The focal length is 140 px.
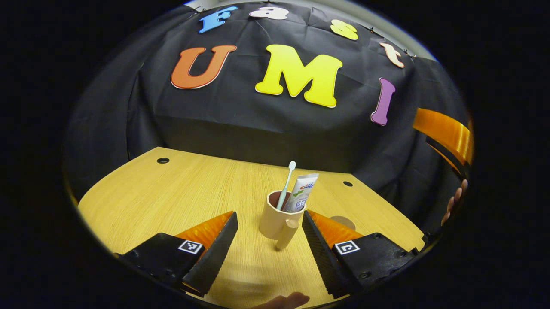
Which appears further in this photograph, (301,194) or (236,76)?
(236,76)

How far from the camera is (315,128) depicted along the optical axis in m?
0.551

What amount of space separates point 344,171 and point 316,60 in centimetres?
66.5

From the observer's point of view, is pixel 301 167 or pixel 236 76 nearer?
pixel 236 76

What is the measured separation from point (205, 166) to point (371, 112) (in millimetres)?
795

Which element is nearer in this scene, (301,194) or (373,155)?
(301,194)

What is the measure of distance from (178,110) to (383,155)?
105.8 cm

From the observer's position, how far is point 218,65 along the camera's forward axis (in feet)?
1.348

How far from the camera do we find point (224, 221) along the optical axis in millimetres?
113

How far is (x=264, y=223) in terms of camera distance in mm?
232

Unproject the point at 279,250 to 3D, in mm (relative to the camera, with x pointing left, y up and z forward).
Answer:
(-11, -193, 203)

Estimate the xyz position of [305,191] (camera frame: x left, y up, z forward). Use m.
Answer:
(-0.050, -0.055, 0.202)

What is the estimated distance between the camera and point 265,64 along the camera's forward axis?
441mm

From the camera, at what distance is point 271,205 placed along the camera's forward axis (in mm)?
209

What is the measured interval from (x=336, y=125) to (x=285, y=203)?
0.478 metres

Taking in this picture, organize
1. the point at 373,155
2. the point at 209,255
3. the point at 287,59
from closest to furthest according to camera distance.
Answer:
the point at 209,255 < the point at 287,59 < the point at 373,155

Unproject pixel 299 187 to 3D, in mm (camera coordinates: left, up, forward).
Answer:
(-38, -47, 194)

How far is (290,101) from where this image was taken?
0.505m

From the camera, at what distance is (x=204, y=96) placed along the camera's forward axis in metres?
0.448

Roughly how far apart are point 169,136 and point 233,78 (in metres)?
0.399

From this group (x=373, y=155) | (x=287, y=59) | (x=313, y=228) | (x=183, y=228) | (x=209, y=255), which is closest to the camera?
(x=209, y=255)

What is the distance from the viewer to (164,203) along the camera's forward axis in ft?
0.754

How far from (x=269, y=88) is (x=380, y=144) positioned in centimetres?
66.9
